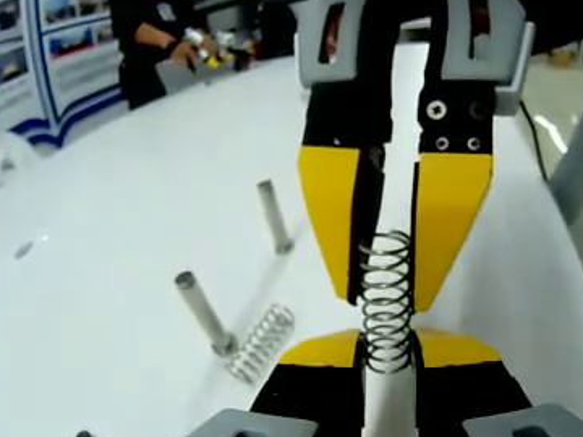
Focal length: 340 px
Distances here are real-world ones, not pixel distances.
Q: How far is pixel (290, 212) located from pixel (481, 0)? No need to be exact.
A: 0.25 m
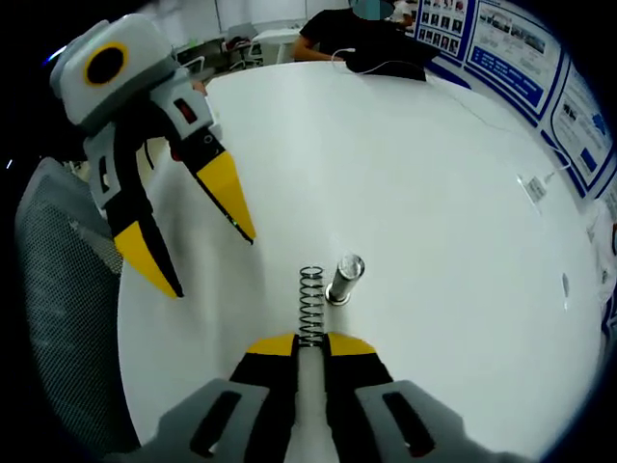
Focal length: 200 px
Q: How far is pixel (419, 139) located from pixel (464, 217)? No need to be exact.
A: 0.12 m
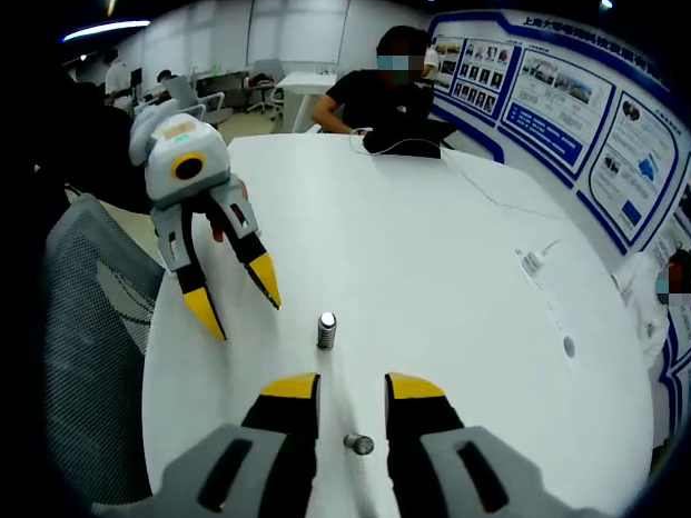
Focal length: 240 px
Q: How far is pixel (273, 95) located from pixel (447, 109)? No need to be exact.
A: 2.56 m
